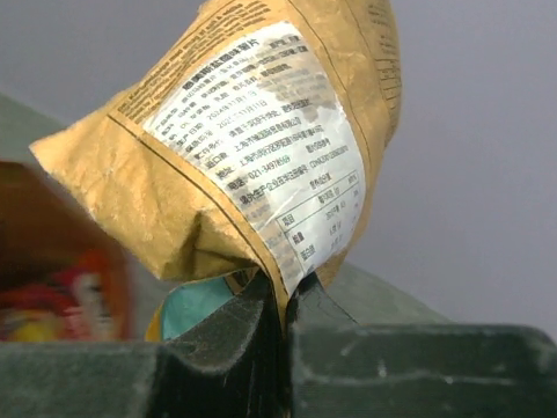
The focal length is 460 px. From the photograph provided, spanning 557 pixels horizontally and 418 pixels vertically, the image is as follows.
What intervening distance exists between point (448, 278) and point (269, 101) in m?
0.63

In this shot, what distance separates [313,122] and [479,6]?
392 millimetres

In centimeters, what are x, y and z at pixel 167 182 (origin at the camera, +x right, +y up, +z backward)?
(-2.8, 0.7, -11.7)

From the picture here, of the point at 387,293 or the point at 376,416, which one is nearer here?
the point at 376,416

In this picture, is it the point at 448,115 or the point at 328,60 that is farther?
the point at 448,115

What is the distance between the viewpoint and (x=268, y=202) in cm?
11.6

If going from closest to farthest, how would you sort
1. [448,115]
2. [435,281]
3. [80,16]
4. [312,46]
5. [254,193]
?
[254,193] < [312,46] < [448,115] < [80,16] < [435,281]

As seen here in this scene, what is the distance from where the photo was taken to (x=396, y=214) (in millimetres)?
633

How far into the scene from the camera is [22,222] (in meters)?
0.41

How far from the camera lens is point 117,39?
59.3cm

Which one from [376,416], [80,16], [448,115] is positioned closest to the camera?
[376,416]

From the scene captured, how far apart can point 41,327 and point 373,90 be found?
1.384ft

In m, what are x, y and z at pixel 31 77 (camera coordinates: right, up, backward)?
(-0.360, 0.193, -0.685)

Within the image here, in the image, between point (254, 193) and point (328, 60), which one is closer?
point (254, 193)

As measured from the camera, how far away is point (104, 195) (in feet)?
0.40

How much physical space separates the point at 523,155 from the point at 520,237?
13.1cm

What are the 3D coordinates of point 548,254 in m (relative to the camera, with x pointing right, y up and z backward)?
(0.363, -0.061, -0.587)

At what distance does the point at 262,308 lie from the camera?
97mm

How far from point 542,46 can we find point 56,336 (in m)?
0.55

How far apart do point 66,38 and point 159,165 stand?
1.963 ft

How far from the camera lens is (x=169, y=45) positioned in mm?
575

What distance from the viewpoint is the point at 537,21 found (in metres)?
0.42

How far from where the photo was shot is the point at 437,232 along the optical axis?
2.063ft
